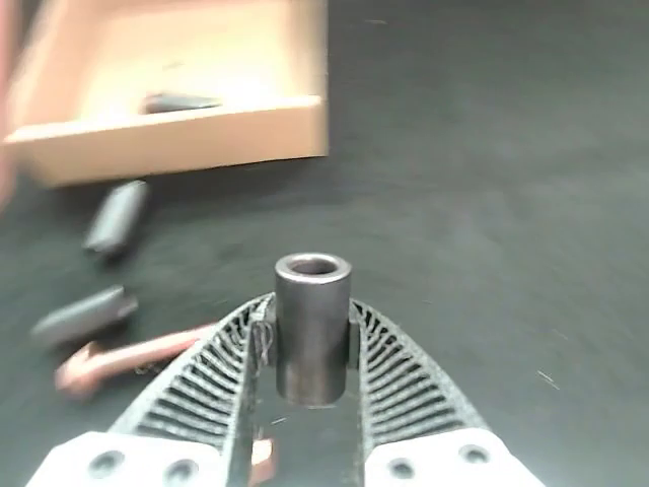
| nearer to lens (the spot at (224, 70) / the spot at (226, 152)) | the spot at (226, 152) |
| nearer to lens (the spot at (103, 391) / the spot at (392, 361)) | the spot at (392, 361) |
| nearer to lens (the spot at (164, 47) / the spot at (212, 127)) | the spot at (212, 127) |
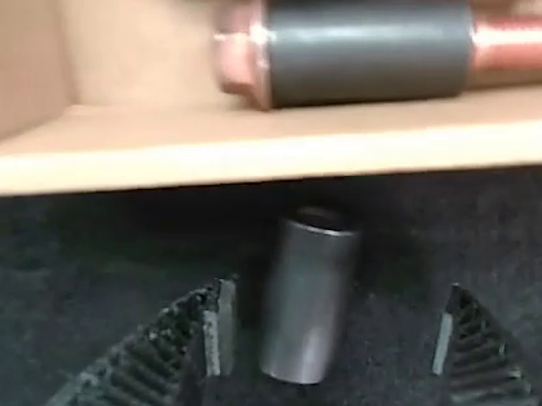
| nearer to lens (the spot at (483, 272) / the spot at (269, 36)) | the spot at (269, 36) |
